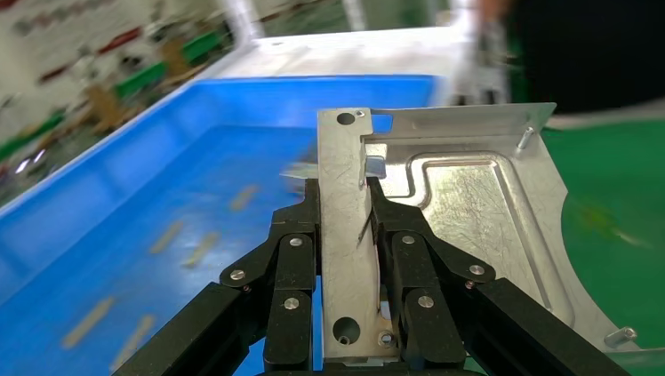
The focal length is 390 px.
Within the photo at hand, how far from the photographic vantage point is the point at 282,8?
3.936 meters

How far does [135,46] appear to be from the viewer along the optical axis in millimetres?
3754

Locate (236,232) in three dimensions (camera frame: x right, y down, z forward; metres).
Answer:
(-0.100, 0.046, 0.398)

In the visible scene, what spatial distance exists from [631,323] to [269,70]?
0.720m

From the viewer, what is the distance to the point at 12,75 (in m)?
3.011

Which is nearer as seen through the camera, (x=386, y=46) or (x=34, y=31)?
(x=386, y=46)

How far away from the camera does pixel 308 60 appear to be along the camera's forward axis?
0.800m

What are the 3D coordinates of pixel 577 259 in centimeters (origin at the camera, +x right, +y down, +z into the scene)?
(35.3, 10.3, 57.1)

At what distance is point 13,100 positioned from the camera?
3.027m

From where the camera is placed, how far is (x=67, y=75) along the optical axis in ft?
10.859

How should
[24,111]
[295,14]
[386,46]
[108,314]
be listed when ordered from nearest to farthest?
[108,314] < [386,46] < [24,111] < [295,14]

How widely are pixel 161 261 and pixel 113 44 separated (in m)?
4.017

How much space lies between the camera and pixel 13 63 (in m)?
3.012

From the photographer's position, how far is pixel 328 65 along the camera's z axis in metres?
0.755

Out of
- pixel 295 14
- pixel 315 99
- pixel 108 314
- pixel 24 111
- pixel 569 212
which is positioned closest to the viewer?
pixel 108 314

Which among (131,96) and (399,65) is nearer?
(399,65)

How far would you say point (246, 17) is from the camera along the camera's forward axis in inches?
36.18

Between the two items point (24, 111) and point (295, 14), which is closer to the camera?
point (24, 111)

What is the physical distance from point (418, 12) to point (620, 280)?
3091mm

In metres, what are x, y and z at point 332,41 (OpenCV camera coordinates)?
(-0.002, -0.329, 0.862)

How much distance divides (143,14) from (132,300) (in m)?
4.276

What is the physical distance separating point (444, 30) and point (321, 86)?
0.383 meters

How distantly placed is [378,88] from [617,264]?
1.359 ft
